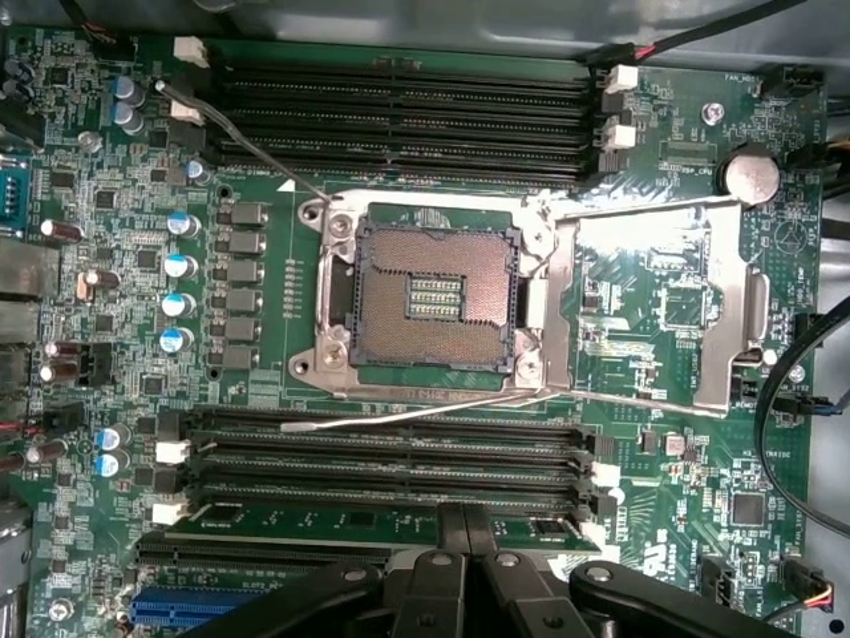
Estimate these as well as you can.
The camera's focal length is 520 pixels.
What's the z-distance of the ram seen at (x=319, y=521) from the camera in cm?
17.7 centimeters.

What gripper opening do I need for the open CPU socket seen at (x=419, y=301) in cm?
7.5 centimeters.

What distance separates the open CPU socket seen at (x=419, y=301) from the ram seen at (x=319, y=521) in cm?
8.4 centimeters.

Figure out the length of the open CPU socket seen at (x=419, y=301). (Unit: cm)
14.0 centimeters.

